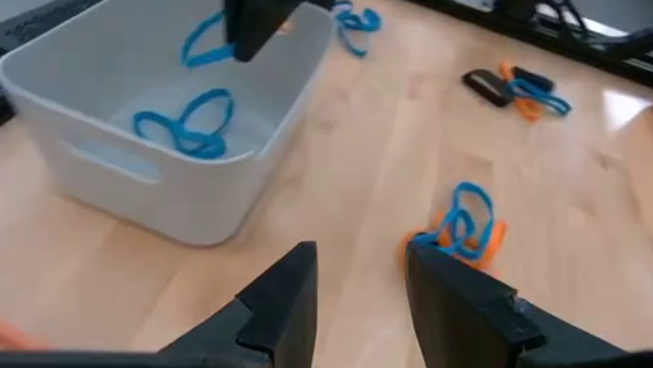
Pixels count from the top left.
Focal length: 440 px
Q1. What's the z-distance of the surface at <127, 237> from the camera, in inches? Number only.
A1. 10.2

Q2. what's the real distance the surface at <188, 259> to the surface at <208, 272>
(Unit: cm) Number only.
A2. 1.5

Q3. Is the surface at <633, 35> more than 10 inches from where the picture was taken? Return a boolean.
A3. True

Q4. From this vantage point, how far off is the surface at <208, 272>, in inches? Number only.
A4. 10.0

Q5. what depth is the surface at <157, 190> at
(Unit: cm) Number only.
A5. 22.7

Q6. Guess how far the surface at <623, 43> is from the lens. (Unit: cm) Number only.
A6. 57.0

